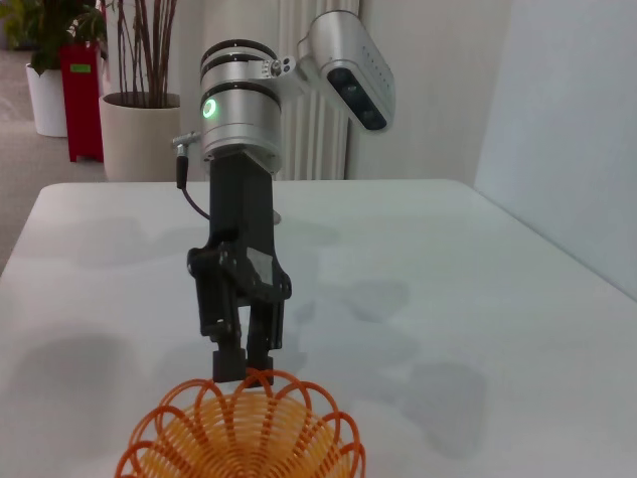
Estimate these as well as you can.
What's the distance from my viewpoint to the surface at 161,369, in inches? 17.5 in.
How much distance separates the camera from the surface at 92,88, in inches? 120.4 in.
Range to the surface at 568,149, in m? 0.686 m.
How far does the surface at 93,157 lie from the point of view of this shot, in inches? 126.5 in.
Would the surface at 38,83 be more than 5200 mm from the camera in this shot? No.
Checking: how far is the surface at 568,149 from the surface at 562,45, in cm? 12.0 cm.
